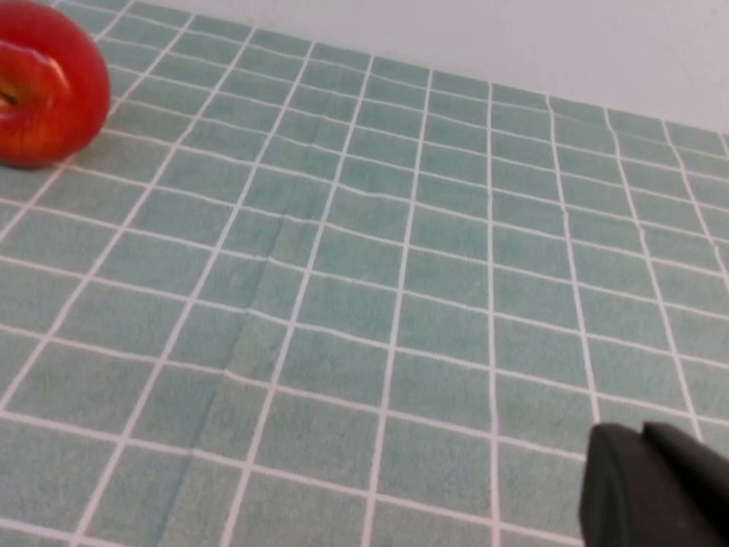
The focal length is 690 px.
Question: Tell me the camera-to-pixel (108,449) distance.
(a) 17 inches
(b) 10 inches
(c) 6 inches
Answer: b

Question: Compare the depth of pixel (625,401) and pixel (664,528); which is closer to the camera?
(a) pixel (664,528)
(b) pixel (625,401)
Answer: a

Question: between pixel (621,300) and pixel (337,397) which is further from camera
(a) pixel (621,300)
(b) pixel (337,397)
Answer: a

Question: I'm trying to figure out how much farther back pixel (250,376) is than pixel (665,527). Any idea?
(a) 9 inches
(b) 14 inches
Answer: a

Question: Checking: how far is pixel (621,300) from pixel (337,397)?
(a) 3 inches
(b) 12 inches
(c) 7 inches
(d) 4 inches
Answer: c

